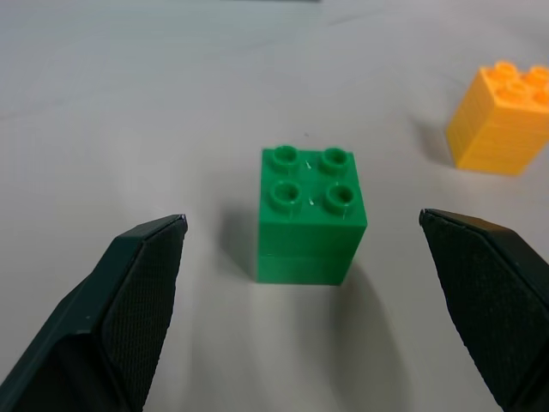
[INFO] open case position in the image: can't see any open case
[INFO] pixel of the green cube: (310, 209)
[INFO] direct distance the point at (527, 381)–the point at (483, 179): 0.13 metres
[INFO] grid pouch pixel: no grid pouch in view
